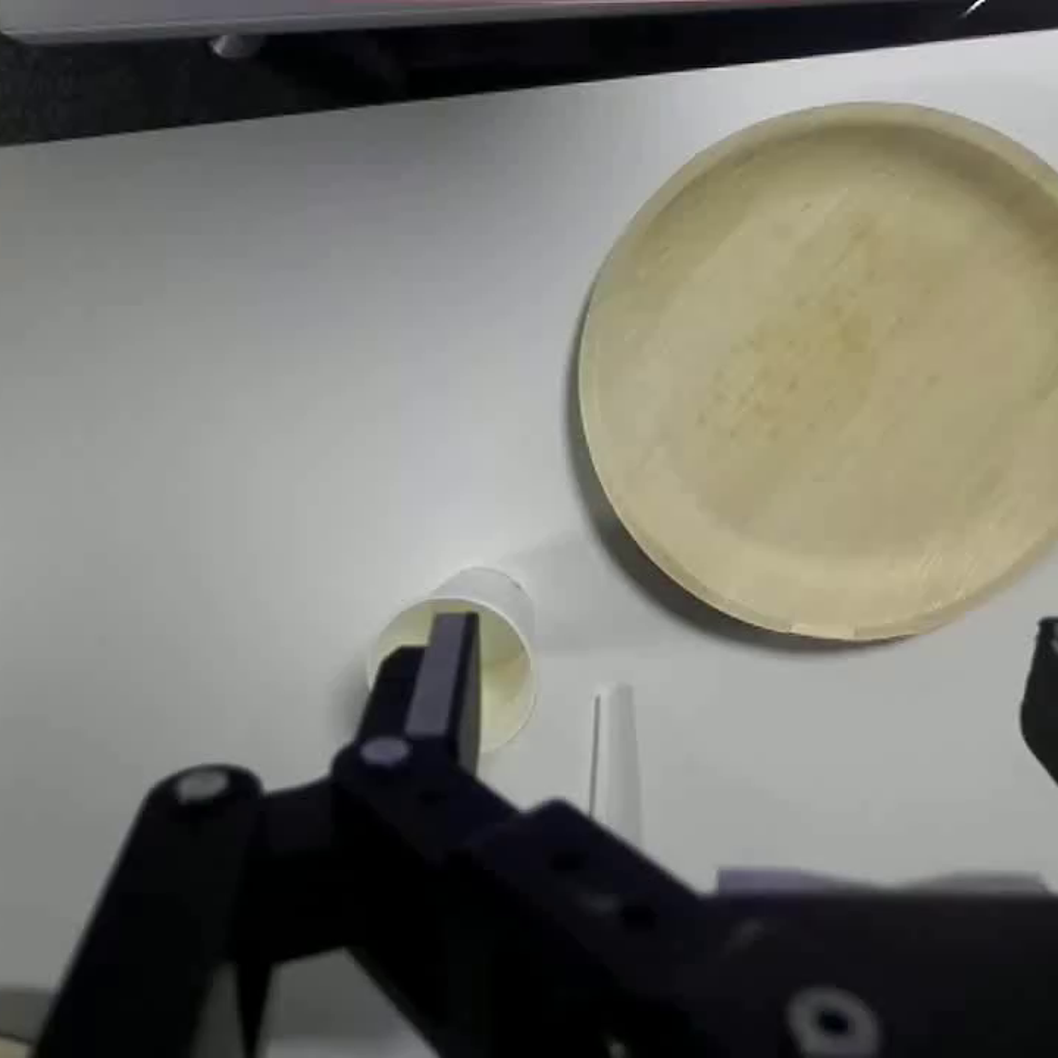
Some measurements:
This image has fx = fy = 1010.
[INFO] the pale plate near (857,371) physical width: 0.247 metres
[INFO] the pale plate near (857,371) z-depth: 0.487 metres
